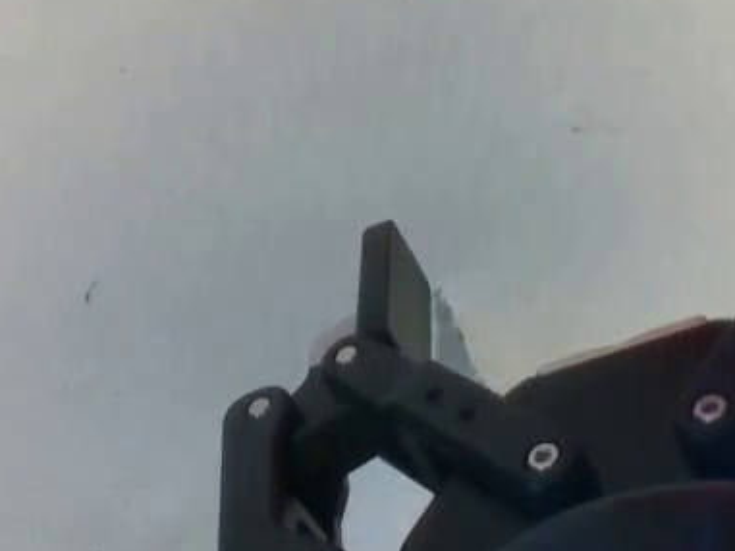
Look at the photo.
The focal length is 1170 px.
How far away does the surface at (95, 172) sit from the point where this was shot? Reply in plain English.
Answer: The surface at (95, 172) sits about 47.7 cm away.
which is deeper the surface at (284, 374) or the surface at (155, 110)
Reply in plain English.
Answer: It's the surface at (284, 374).
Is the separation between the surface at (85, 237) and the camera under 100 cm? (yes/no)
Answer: yes
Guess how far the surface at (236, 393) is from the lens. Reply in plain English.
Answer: Maybe 56.7 cm.
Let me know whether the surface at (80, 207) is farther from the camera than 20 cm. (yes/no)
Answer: yes
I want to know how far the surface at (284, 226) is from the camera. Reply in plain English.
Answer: 49.2 cm, roughly.
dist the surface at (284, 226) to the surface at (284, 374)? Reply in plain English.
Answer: Best guess: 9.3 cm.
